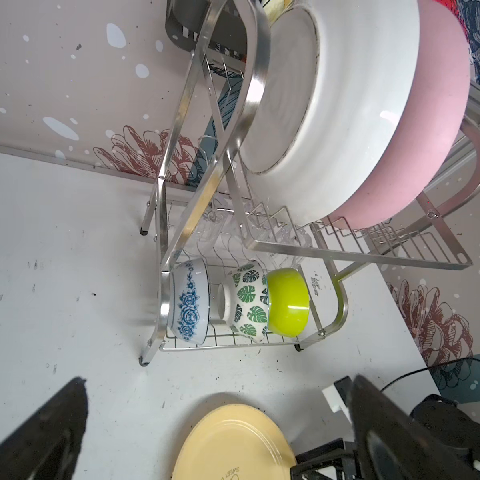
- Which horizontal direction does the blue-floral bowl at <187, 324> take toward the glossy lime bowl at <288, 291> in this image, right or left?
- right
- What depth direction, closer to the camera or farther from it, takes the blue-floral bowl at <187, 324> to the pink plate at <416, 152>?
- closer
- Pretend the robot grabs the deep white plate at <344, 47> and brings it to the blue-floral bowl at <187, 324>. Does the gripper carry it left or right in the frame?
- left
